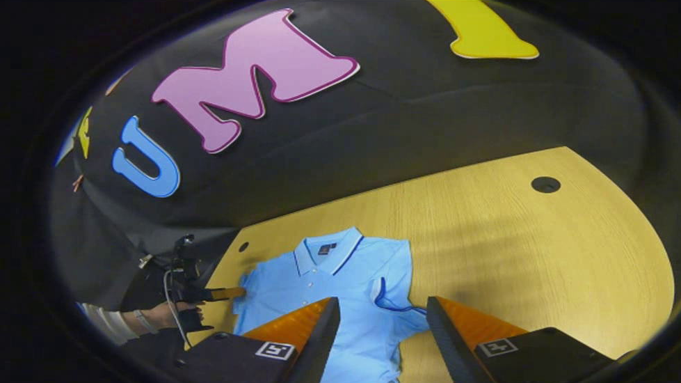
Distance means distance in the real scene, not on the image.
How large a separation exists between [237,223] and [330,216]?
0.410 meters

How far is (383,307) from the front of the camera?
28.2 centimetres

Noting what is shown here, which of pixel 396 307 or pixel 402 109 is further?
pixel 402 109

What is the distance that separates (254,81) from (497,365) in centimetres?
47.1

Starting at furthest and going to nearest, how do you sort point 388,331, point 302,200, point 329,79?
point 302,200 → point 329,79 → point 388,331

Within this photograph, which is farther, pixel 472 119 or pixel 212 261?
pixel 212 261

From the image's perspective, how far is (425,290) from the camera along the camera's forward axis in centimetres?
27.9

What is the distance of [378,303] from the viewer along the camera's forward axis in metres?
0.289

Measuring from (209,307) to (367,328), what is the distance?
615 mm

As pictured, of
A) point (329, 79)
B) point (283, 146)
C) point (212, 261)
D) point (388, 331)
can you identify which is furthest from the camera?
point (212, 261)

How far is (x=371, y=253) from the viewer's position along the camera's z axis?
0.397 metres

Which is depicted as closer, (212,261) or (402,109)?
(402,109)

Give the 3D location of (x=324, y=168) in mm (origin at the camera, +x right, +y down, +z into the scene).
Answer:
(-39, -61, 523)

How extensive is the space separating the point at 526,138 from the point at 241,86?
23.96 inches

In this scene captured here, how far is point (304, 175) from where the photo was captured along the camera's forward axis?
545 mm

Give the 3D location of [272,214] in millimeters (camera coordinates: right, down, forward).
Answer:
(-229, 82, 713)

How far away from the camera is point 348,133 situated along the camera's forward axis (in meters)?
0.432

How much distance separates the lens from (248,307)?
0.450 m

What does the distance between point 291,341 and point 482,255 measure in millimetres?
304

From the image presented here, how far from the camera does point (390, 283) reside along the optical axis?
1.035 feet

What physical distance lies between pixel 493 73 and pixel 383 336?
0.524 meters

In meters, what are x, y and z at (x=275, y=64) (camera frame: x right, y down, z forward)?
(-0.122, -0.246, 0.312)

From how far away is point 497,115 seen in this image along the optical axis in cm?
34.4
